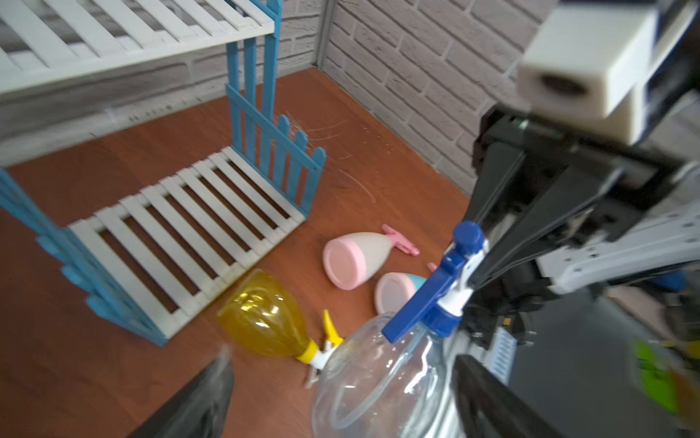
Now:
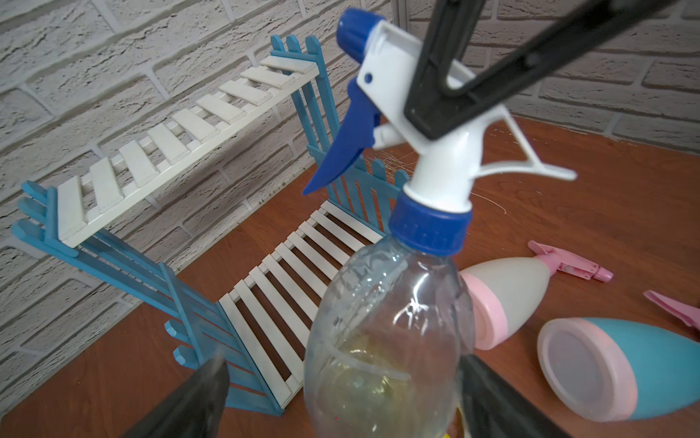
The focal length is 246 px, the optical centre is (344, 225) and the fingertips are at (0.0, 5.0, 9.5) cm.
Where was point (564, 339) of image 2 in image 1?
[391, 284]
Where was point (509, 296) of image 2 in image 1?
[369, 257]
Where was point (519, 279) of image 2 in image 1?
[375, 247]
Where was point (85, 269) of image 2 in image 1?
out of view
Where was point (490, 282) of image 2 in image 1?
[361, 246]
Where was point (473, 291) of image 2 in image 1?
[351, 250]
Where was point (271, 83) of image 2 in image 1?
[228, 18]
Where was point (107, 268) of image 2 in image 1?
out of view
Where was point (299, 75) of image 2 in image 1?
[256, 24]
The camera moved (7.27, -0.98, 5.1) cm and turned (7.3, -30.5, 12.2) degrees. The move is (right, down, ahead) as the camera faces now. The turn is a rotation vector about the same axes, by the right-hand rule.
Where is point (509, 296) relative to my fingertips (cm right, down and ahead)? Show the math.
Match in image 1: (369, 257)
Lens distortion: small
With the camera's turn undone = (369, 257) rotated by (-7.3, 30.5, -12.2) degrees = (540, 278)
Parallax in x = 540 - 509 = 31 px
Pixels from centre = 540 - 344 = 196 px
Depth = (focal length * move right - pixels from centre * move ahead) / parallax = (246 * 7.27 - 196 * 5.1) / 31 = (1788.42 - 999.6) / 31 = 788.82 / 31 = 25.4 cm
Right of the camera ~ 17.1 cm
Down from the camera ~ 6.9 cm
Offset = (right, down, depth) - fingertips = (17.1, 6.9, 25.4) - (0.0, 5.0, 9.5) = (17.1, 1.9, 15.9) cm
Between the fingers? no
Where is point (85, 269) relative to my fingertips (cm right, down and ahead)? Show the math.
Match in image 1: out of view, so can't triangulate
Depth ~ 20.7 cm
Right of the camera ~ -21.8 cm
Down from the camera ~ 3.4 cm
Offset = (right, down, depth) - fingertips = (-21.8, 3.4, 20.7) - (0.0, 5.0, 9.5) = (-21.8, -1.6, 11.2) cm
Between the fingers? no
